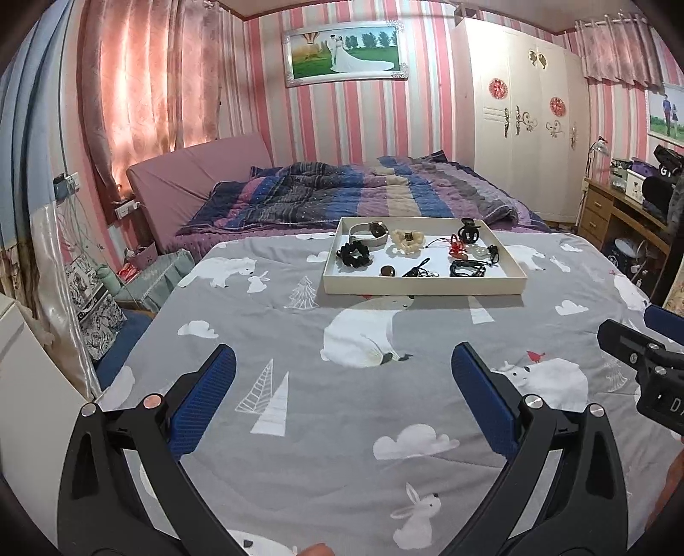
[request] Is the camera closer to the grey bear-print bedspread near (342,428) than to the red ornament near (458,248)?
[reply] yes
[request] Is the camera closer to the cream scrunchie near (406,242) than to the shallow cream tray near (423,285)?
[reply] no
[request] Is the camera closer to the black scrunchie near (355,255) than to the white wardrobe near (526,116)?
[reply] yes
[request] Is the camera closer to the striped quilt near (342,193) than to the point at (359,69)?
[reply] yes
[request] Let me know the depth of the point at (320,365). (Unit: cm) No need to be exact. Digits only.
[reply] 29
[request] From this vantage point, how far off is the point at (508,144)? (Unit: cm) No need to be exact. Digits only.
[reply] 196
